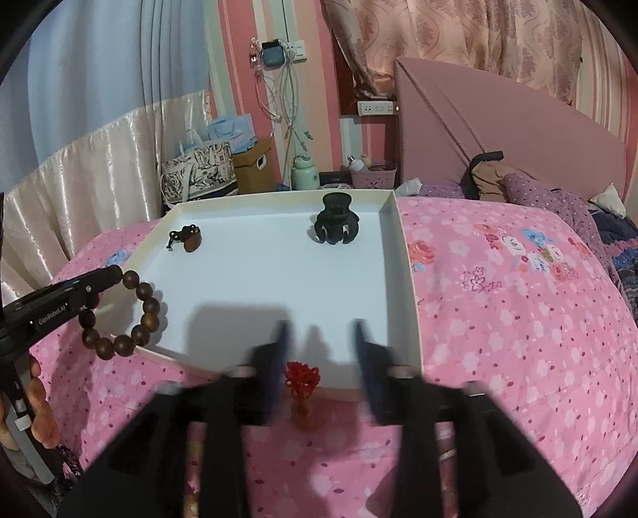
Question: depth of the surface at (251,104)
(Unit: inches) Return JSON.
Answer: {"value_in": 35}

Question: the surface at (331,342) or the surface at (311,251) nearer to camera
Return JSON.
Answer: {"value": "surface at (331,342)"}

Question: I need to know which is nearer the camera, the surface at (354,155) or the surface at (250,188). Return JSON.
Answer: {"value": "surface at (250,188)"}

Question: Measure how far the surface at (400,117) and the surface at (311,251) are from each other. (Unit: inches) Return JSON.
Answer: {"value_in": 31}

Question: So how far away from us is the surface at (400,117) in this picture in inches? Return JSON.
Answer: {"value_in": 31}

